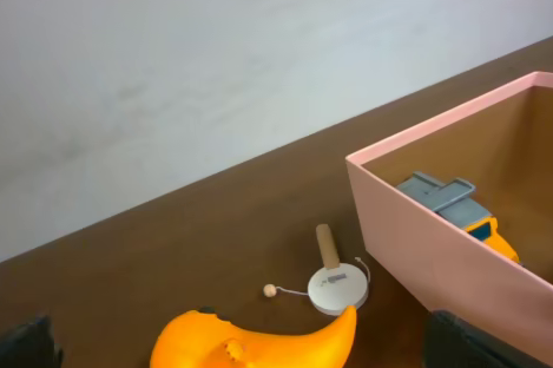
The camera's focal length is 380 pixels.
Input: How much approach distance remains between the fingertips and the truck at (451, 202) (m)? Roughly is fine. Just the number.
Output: 0.17
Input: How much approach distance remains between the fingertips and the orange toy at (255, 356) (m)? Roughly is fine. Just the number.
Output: 0.09
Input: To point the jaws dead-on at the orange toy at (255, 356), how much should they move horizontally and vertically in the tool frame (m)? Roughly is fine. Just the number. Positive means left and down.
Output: -0.01, 0.11
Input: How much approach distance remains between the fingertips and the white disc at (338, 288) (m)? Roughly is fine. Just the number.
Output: 0.18
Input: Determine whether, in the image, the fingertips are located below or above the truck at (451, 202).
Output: Below
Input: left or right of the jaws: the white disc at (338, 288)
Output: right
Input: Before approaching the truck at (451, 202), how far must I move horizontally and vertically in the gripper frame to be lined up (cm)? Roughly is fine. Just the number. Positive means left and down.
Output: -15, 5
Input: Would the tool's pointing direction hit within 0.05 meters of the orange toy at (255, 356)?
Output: No
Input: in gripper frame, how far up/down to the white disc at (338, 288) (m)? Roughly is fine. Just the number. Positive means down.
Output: 0.14
